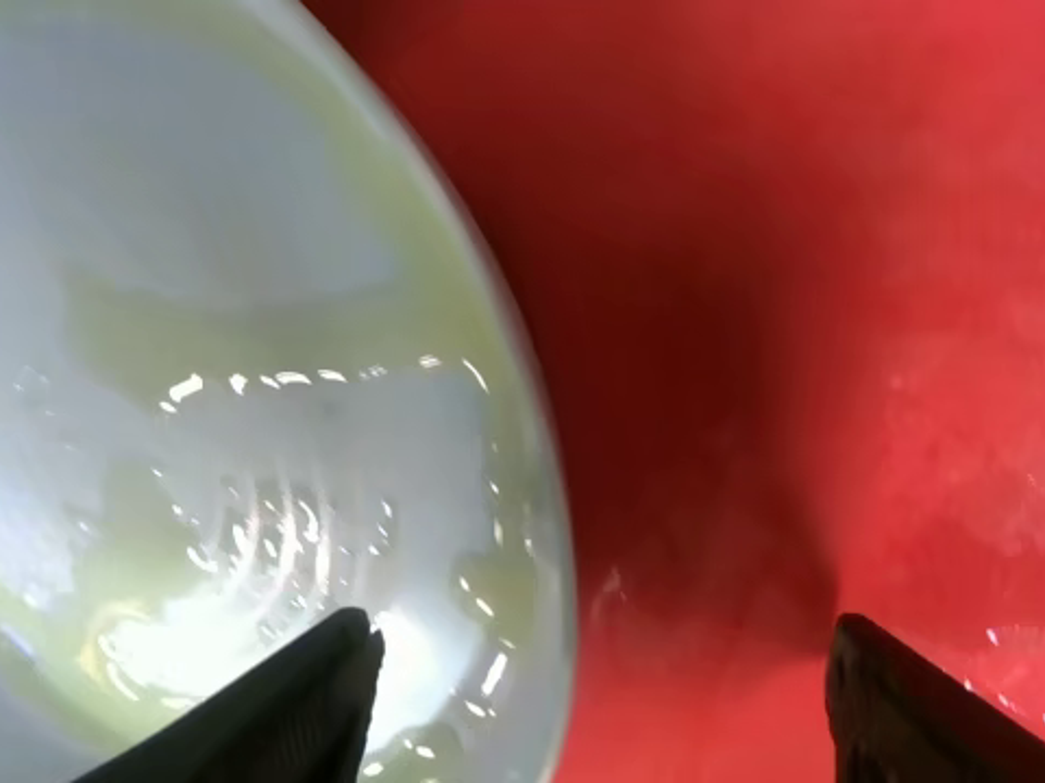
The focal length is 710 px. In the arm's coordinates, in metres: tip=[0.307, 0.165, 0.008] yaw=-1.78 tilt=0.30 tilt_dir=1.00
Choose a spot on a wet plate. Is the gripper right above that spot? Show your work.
Wet plate: pixel (166, 327)
Where the gripper would land: (624, 584)
Error right in the picture ~ -0.069 m
Error up in the picture ~ 0.039 m
Picture right, in the arm's axes = (cos(yaw), sin(yaw)) = (cos(-1.78), sin(-1.78)) = (-0.208, -0.978)
Picture up, in the arm's axes = (-sin(yaw), cos(yaw)) = (0.978, -0.208)
Move = error right * picture right + error up * picture up = -0.069 * (-0.208, -0.978) + 0.039 * (0.978, -0.208) = (0.052, 0.059) m
Target = tip + move = (0.307, 0.165) + (0.052, 0.059) = (0.359, 0.224) m
Length of the move = sqrt(0.052**2 + 0.059**2) = 0.079 m
Lined up (within 0.02 m)? 0.079 >= 0.02, so no
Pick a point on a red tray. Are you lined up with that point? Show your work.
Red tray: pixel (952, 283)
Where the gripper would land: (624, 584)
Error right in the picture ~ 0.040 m
Error up in the picture ~ 0.049 m
Picture right, in the arm's axes = (cos(yaw), sin(yaw)) = (cos(-1.78), sin(-1.78)) = (-0.208, -0.978)
Picture up, in the arm's axes = (-sin(yaw), cos(yaw)) = (0.978, -0.208)
Move = error right * picture right + error up * picture up = 0.040 * (-0.208, -0.978) + 0.049 * (0.978, -0.208) = (0.040, -0.049) m
Target = tip + move = (0.307, 0.165) + (0.040, -0.049) = (0.347, 0.116) m
Length of the move = sqrt(0.040**2 + (-0.049)**2) = 0.063 m
Lined up (within 0.02 m)? 0.063 >= 0.02, so no
